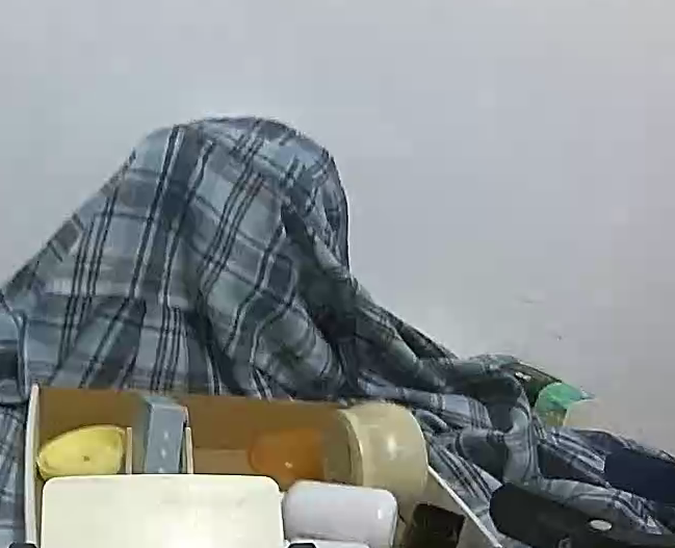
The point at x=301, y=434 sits 44.0 centimeters from the camera.
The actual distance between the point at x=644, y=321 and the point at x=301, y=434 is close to 69.7 centimeters.
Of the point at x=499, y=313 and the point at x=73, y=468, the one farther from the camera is the point at x=499, y=313.
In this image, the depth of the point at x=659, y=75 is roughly 82.0 centimeters.
